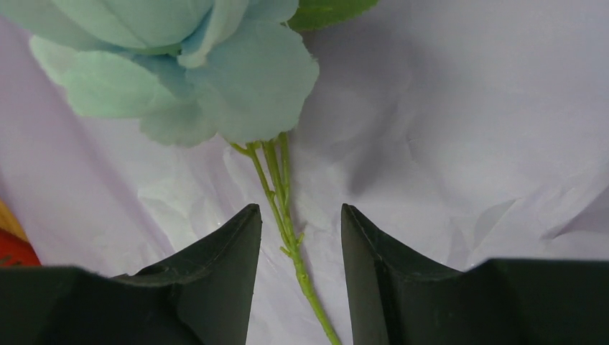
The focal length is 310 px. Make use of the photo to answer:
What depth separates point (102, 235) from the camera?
0.763 feet

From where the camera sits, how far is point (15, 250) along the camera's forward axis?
356 millimetres

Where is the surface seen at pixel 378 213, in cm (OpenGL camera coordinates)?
(4.0, -2.2, -15.7)

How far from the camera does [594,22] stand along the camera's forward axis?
0.293 ft

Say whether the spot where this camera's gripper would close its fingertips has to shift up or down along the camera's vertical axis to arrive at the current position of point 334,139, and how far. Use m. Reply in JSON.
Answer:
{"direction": "up", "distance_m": 0.032}

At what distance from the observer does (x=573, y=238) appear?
0.13m

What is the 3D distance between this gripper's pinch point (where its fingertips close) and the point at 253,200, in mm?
40

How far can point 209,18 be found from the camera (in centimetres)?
6.3

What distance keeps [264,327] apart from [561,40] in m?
0.27

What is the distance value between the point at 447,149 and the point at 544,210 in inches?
1.88

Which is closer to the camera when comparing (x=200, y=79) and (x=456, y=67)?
(x=200, y=79)

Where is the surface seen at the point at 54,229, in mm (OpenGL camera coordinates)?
(-196, -47, -242)

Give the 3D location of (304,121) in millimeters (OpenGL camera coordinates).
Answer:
(1, 22, -139)

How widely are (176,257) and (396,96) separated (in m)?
0.10

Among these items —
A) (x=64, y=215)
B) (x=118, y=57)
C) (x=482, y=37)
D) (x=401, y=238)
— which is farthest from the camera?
(x=64, y=215)

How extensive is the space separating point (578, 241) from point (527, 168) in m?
0.04

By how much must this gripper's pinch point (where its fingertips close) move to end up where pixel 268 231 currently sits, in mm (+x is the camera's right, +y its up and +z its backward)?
(-15, -21, -46)

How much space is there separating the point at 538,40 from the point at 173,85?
0.357 ft

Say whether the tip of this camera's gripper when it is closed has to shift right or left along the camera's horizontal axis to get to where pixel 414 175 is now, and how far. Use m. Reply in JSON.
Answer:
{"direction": "right", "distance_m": 0.057}

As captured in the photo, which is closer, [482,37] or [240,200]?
[482,37]

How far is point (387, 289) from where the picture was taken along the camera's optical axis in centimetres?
6.6

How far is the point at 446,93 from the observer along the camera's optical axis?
0.11m

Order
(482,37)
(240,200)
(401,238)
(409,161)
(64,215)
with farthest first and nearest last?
(64,215) > (240,200) > (401,238) > (409,161) > (482,37)

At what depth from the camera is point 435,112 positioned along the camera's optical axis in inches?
4.67

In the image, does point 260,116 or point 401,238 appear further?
point 401,238

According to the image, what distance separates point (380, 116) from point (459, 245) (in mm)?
78

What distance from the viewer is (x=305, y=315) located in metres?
0.24
